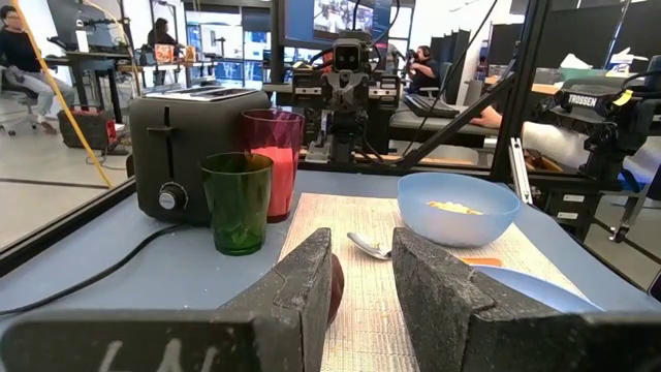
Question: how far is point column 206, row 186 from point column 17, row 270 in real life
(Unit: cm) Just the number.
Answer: 22.4

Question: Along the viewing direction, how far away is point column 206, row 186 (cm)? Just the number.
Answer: 38.3

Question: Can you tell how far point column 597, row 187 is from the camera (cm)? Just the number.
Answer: 73.3

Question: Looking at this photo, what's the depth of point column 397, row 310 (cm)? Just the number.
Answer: 33.8

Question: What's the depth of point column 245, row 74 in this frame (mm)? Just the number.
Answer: 4606

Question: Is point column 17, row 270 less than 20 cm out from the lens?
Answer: no

